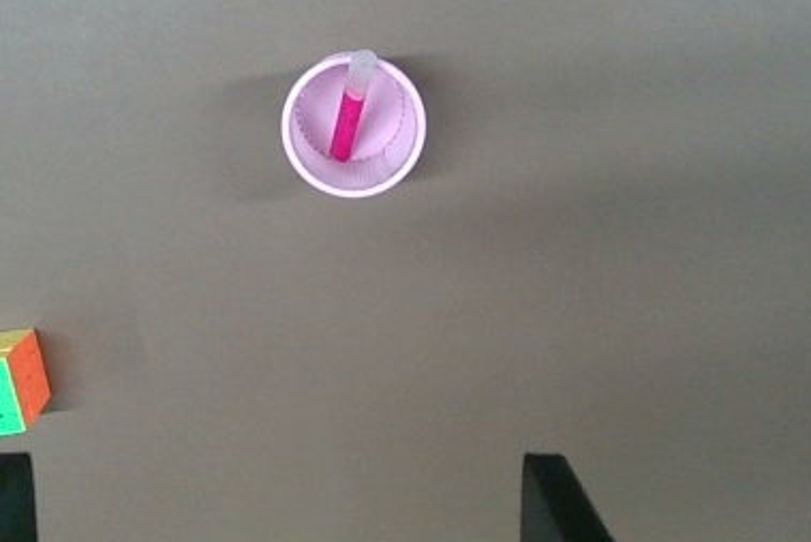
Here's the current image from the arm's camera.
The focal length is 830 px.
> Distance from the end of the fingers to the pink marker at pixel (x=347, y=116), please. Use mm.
409 millimetres
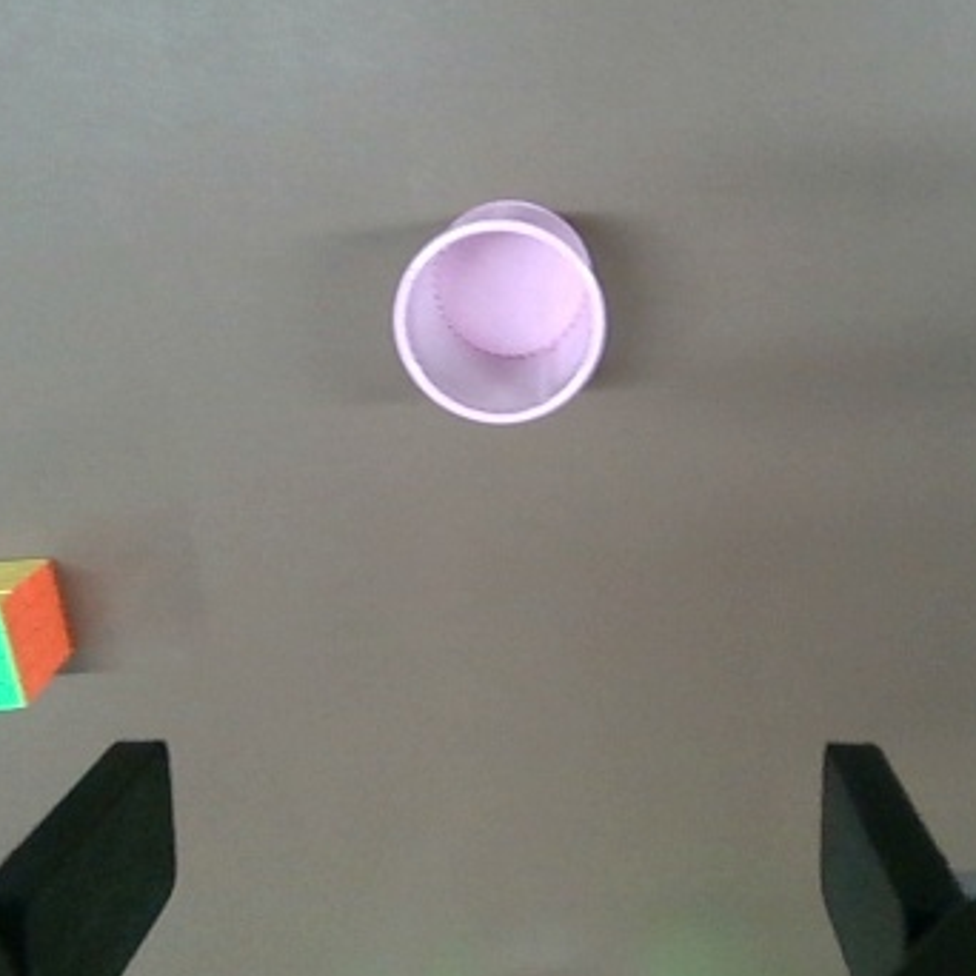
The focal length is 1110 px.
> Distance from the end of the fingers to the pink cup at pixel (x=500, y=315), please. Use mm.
415 millimetres
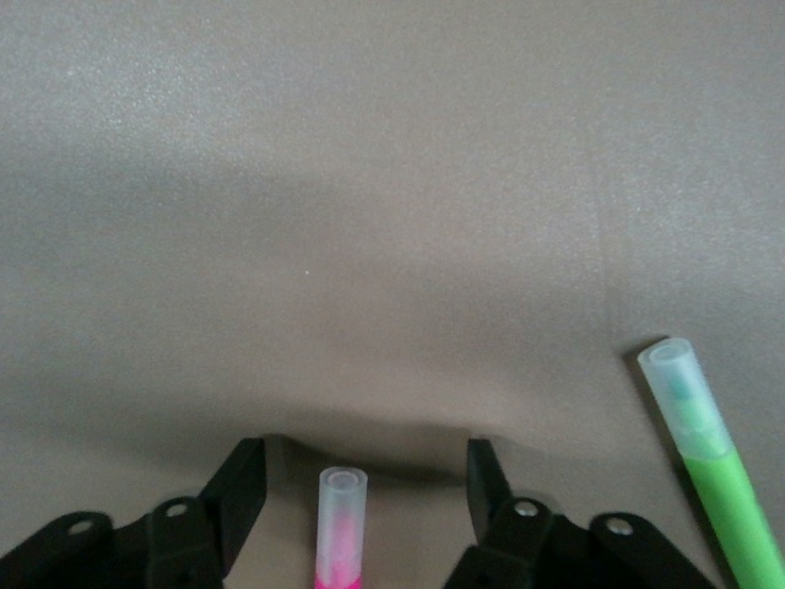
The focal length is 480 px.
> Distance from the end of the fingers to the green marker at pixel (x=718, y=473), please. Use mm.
113 millimetres
